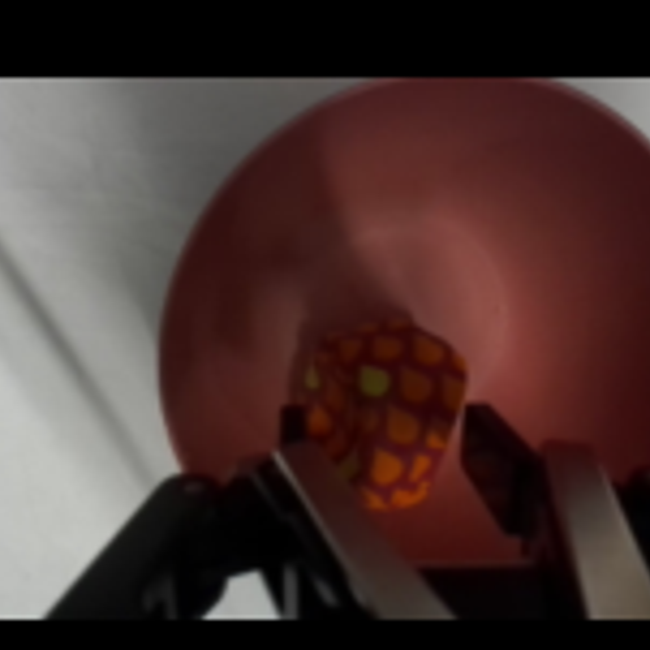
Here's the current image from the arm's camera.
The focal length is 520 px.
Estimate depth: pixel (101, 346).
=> ~20.8 cm.
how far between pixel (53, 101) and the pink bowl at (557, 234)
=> ~18.9 cm.
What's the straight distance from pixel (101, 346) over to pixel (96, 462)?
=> ~5.3 cm.
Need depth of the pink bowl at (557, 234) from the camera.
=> ~19.5 cm.
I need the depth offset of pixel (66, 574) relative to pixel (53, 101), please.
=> ~4.0 cm.
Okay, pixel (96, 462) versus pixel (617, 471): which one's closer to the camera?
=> Pixel (617, 471).
